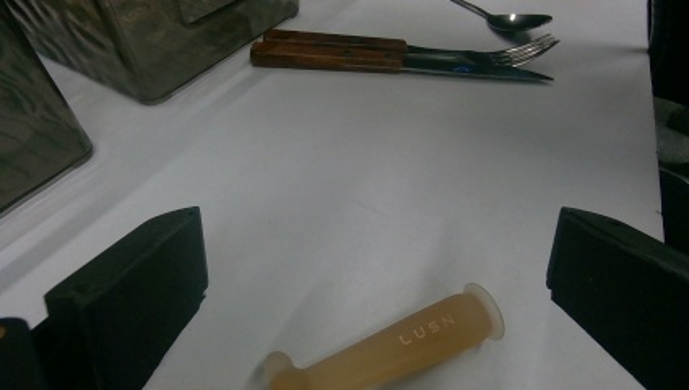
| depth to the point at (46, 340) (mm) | 51 |
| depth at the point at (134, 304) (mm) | 61 |
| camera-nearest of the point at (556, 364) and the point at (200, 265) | point at (200, 265) |
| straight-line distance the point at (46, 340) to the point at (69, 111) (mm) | 143 |
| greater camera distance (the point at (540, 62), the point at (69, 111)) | point at (540, 62) |
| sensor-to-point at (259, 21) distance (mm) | 242 |
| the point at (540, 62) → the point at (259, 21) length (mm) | 208 |
